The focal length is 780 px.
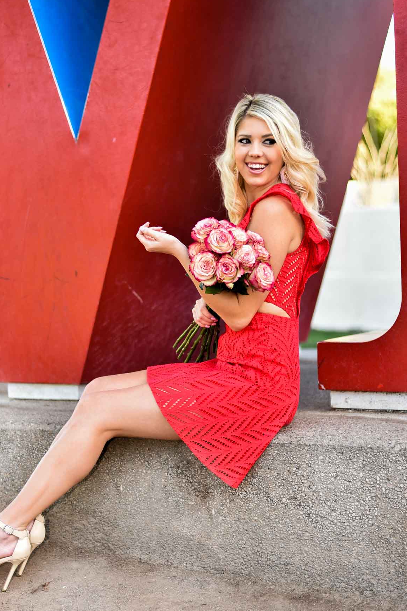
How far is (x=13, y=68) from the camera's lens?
384 centimetres

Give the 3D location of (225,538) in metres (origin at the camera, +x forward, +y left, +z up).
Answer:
(2.96, -0.08, -0.88)

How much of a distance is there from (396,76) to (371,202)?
964 cm

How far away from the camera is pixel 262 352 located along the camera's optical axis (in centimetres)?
291

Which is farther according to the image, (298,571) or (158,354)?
(158,354)

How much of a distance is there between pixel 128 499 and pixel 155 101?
5.77ft

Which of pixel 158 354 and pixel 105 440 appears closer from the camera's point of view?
pixel 105 440

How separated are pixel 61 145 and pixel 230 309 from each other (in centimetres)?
147

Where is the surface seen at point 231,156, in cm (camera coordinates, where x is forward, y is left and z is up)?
(316, -11, 60)

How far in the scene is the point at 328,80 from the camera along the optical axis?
15.8 ft

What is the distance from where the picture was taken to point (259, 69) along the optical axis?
4.19 meters

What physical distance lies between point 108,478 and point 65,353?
913 millimetres

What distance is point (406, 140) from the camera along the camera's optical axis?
3.15 metres

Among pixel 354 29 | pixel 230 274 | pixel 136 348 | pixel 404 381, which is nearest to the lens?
pixel 230 274

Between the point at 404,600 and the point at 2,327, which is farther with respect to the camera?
the point at 2,327

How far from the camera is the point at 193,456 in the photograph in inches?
119

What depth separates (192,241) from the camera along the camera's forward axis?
4056 millimetres

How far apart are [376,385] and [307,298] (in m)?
2.33

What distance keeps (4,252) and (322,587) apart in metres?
2.24

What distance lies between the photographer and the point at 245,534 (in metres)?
2.93

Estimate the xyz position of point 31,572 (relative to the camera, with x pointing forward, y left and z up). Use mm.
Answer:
(3038, 674, -1043)

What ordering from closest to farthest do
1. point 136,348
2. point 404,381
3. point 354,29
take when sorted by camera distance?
point 404,381 → point 136,348 → point 354,29

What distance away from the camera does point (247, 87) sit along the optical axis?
4.15 m
